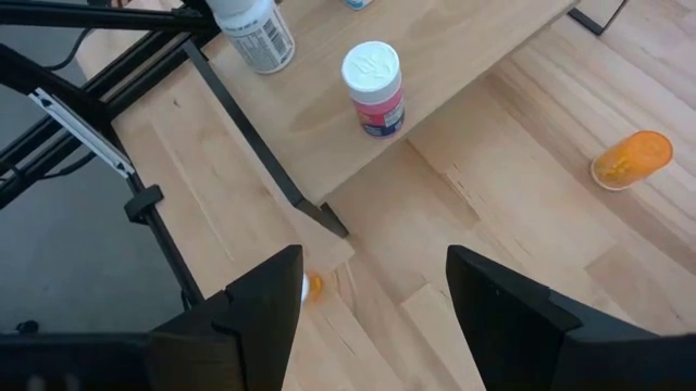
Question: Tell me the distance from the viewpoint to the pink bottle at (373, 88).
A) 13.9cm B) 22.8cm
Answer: B

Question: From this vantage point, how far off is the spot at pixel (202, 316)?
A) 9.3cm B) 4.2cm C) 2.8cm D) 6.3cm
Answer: D

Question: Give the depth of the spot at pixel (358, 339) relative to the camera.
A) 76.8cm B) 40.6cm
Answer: B

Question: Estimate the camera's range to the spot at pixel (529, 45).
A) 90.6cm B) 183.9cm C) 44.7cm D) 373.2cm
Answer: C

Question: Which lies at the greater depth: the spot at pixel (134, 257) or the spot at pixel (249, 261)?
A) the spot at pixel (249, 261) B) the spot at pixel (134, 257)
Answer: B

